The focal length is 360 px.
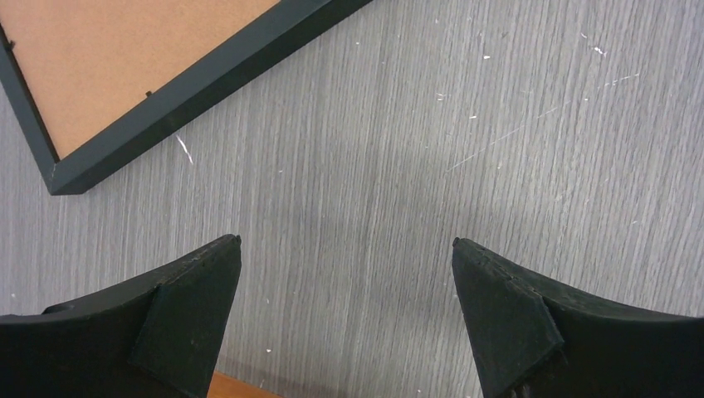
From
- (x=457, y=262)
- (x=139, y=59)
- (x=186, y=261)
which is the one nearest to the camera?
(x=186, y=261)

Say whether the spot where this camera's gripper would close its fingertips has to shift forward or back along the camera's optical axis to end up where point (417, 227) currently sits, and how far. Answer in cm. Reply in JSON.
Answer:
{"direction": "forward", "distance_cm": 7.4}

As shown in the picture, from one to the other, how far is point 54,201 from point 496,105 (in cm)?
35.6

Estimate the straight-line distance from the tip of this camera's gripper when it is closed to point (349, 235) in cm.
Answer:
8.6

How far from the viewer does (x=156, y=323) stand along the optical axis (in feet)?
0.28

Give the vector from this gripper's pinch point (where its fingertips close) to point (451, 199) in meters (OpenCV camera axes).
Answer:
(0.062, -0.019, 0.067)

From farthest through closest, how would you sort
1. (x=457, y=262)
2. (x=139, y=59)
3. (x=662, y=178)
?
(x=139, y=59) > (x=662, y=178) > (x=457, y=262)

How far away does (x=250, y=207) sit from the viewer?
0.25 m

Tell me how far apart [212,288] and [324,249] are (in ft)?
0.41

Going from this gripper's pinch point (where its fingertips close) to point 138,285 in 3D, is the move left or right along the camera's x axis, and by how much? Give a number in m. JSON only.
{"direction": "left", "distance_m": 0.052}

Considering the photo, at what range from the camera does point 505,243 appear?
8.26 inches

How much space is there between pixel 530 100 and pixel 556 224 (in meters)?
0.07

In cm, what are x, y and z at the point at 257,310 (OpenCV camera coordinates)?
(-6.8, 7.9, 25.8)

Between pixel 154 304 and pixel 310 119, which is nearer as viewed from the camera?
pixel 154 304

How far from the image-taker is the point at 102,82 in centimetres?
25.5

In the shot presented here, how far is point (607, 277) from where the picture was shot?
0.20 m

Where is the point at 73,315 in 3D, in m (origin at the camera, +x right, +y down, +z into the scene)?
(-0.052, 0.021, 0.066)

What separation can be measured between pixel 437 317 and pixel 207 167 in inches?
7.48

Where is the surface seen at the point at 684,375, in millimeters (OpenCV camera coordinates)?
(47, 24, 50)

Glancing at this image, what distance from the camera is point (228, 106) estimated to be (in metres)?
0.25

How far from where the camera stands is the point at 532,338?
0.277ft

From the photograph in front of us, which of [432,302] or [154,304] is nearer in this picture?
[154,304]

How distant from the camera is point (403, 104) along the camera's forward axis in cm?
22.0

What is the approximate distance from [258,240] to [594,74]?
0.23 metres

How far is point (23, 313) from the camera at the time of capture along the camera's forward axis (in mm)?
324

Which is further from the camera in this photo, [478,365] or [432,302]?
[432,302]

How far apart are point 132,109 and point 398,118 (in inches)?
7.17
